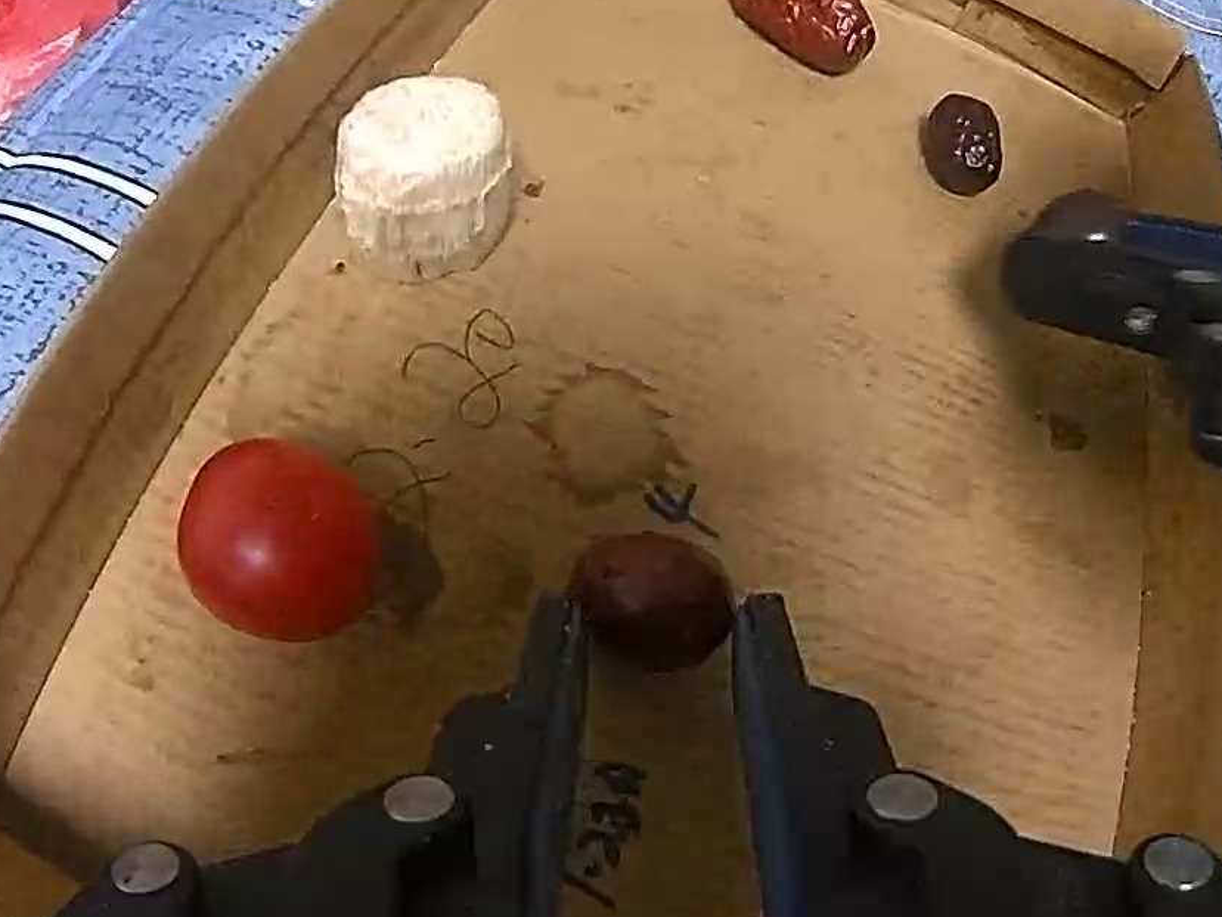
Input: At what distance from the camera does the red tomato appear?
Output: 4.6 inches
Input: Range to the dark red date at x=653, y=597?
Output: 4.9 inches
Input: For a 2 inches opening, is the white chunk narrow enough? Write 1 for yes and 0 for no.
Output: 1
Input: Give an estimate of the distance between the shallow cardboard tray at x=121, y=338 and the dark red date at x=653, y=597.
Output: 3.6 inches
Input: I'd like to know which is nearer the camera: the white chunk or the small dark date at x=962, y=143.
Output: the white chunk
